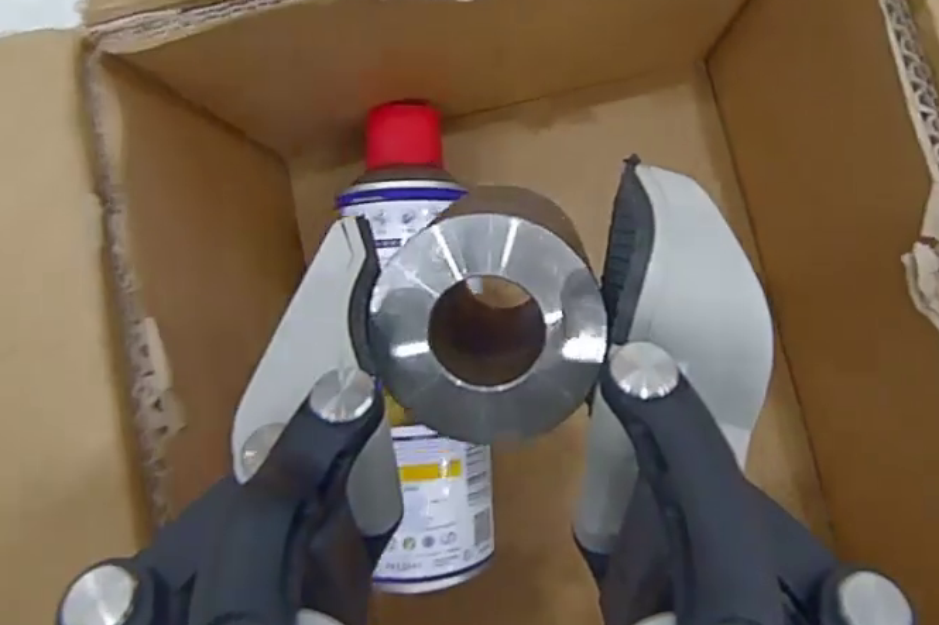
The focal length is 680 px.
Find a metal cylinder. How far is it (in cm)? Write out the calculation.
Pixel: (486, 313)
Edges: (420, 231), (566, 417)
Apparent size = √((566 - 420)² + (417 - 231)²) = 236 px
Physical size ≈ 3.5 cm
Distance = focal length · physical size / apparent size = 680 · 3.5 / 236 = 10.1 cm
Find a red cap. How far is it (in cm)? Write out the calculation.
Pixel: (404, 133)
Edges: (366, 136), (441, 133)
Apparent size = √((441 - 366)² + (136 - 133)²) = 75 px
Physical size ≈ 3.2 cm
Distance = focal length · physical size / apparent size = 680 · 3.2 / 75 = 29.0 cm
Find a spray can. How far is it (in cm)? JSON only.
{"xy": [442, 542], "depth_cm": 25.5}
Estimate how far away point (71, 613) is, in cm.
7.0
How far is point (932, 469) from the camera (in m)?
0.211
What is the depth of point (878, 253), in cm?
21.6
